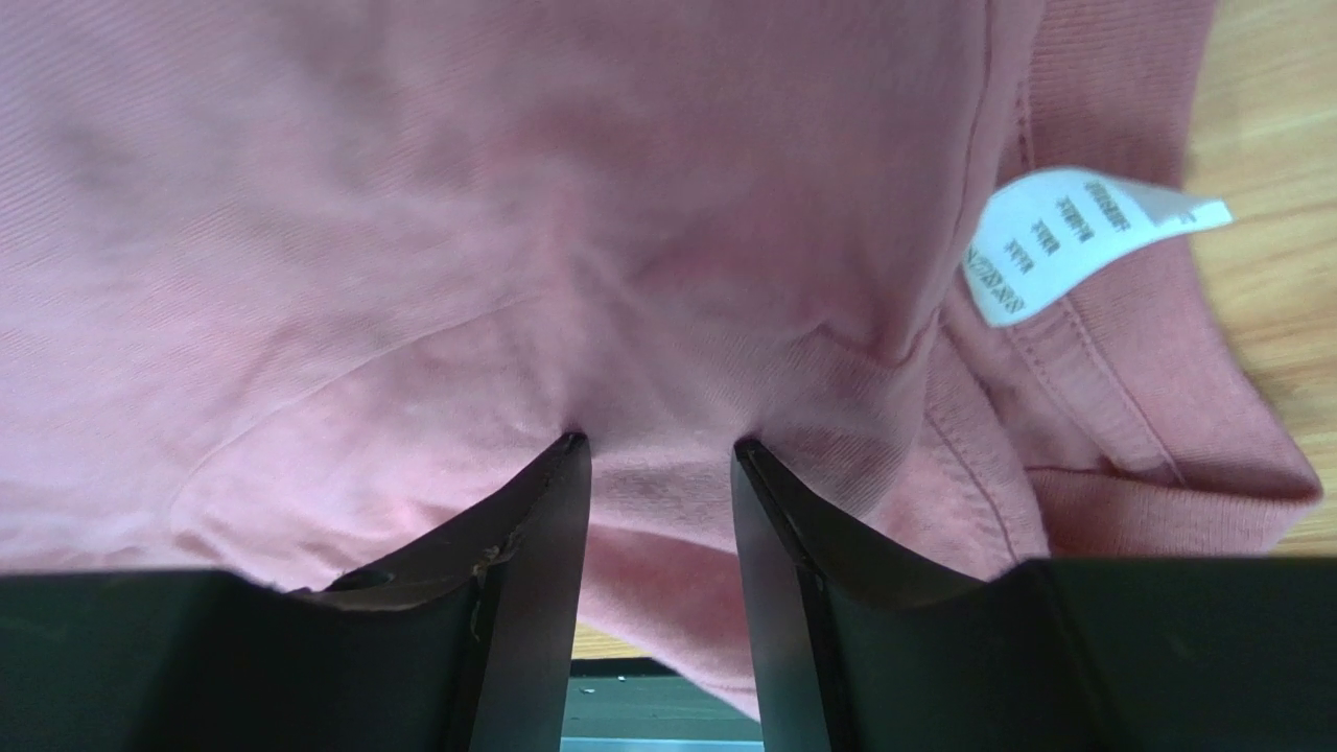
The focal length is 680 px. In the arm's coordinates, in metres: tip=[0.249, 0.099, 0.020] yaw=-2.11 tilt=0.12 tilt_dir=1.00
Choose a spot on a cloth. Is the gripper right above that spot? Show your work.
Cloth: pixel (415, 233)
Going straight down, the gripper lands at: (656, 451)
Offset right in the picture ≈ -0.041 m
Offset up in the picture ≈ 0.053 m
Picture right, in the arm's axes = (cos(yaw), sin(yaw)) = (cos(-2.11), sin(-2.11)) = (-0.513, -0.858)
Picture up, in the arm's axes = (-sin(yaw), cos(yaw)) = (0.858, -0.513)
Move = offset right × picture right + offset up × picture up = -0.041 × (-0.513, -0.858) + 0.053 × (0.858, -0.513) = (0.067, 0.008) m
New position = tip + move = (0.249, 0.099) + (0.067, 0.008) = (0.316, 0.107) m
Length of the move = √(0.067² + 0.008²) = 0.067 m
Lined up (within 0.02 m)? 0.067 ≥ 0.02, so no
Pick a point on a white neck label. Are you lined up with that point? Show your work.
White neck label: pixel (1070, 217)
Going straight down, the gripper lands at: (656, 451)
Offset right in the picture ≈ 0.062 m
Offset up in the picture ≈ 0.064 m
Picture right, in the arm's axes = (cos(yaw), sin(yaw)) = (cos(-2.11), sin(-2.11)) = (-0.513, -0.858)
Picture up, in the arm's axes = (-sin(yaw), cos(yaw)) = (0.858, -0.513)
Move = offset right × picture right + offset up × picture up = 0.062 × (-0.513, -0.858) + 0.064 × (0.858, -0.513) = (0.023, -0.086) m
New position = tip + move = (0.249, 0.099) + (0.023, -0.086) = (0.272, 0.013) m
Length of the move = √(0.023² + (-0.086)²) = 0.089 m
Lined up (within 0.02 m)? 0.089 ≥ 0.02, so no
